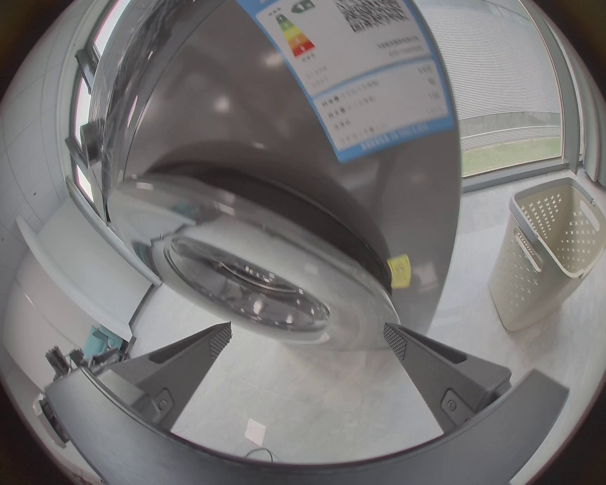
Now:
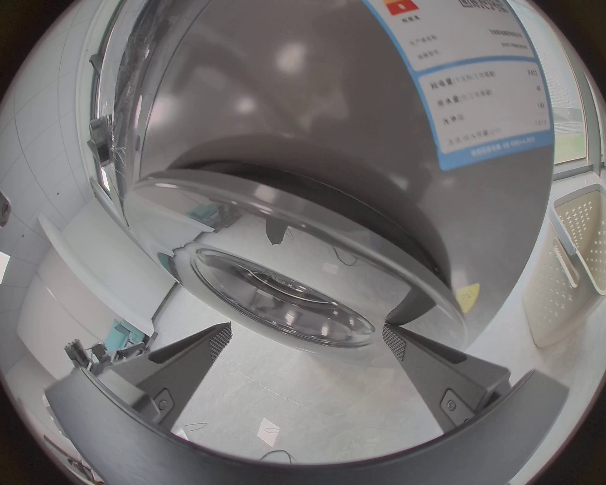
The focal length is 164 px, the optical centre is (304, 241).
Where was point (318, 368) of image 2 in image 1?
[294, 358]
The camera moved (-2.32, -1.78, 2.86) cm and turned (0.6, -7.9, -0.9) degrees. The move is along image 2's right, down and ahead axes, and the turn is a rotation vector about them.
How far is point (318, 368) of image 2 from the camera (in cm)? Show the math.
Same point in image 1: (294, 358)
Lens distortion: too large to triangulate
Estimated depth ~ 53.8 cm
